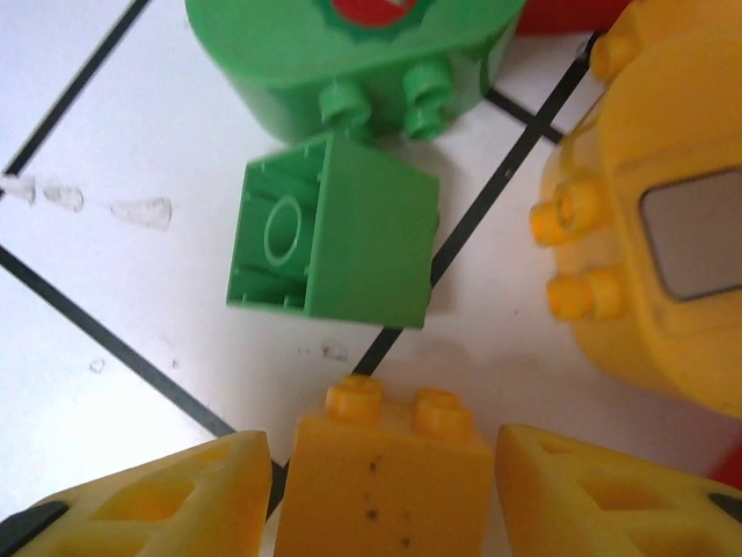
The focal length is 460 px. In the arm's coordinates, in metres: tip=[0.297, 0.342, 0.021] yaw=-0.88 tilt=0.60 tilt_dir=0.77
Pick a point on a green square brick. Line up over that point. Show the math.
Green square brick: pixel (331, 238)
Spot straight below the gripper: (380, 452)
Error right in the picture ~ -0.007 m
Error up in the picture ~ 0.039 m
Picture right, in the arm's axes = (cos(yaw), sin(yaw)) = (cos(-0.88), sin(-0.88)) = (0.637, -0.771)
Picture up, in the arm's axes = (-sin(yaw), cos(yaw)) = (0.771, 0.637)
Move = error right * picture right + error up * picture up = -0.007 * (0.637, -0.771) + 0.039 * (0.771, 0.637) = (0.026, 0.030) m
New position = tip + move = (0.297, 0.342) + (0.026, 0.030) = (0.323, 0.372) m
Distance to move = sqrt(0.026**2 + 0.030**2) = 0.040 m
Already lined up (within 0.02 m)? 0.040 >= 0.02, so no
